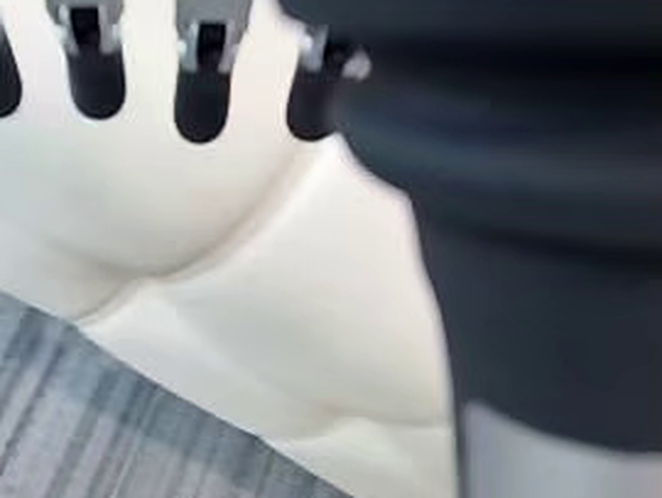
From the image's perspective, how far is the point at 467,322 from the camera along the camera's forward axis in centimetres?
9.0

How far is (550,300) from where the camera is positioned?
0.082 metres

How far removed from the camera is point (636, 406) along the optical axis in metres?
0.086

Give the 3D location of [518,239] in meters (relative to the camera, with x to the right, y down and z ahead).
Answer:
(0.018, -0.001, 0.078)

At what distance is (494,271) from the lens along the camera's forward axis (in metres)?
0.083

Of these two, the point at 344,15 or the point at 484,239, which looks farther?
the point at 484,239

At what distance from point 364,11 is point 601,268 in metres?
0.038

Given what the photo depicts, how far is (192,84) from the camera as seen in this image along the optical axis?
19.8 cm

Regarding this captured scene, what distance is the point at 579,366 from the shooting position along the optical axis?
85 millimetres

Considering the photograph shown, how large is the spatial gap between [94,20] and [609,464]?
0.131 metres

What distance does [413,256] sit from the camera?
0.411 m

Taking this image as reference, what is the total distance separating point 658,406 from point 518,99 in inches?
1.59

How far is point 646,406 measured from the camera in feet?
0.282

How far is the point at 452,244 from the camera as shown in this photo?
84mm

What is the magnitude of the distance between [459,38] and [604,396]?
49mm

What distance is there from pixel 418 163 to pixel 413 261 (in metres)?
0.354

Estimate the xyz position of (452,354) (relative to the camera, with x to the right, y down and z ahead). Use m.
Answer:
(0.015, 0.013, 0.098)

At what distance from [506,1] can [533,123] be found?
0.020m

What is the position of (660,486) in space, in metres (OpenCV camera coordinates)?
(0.036, 0.027, 0.091)
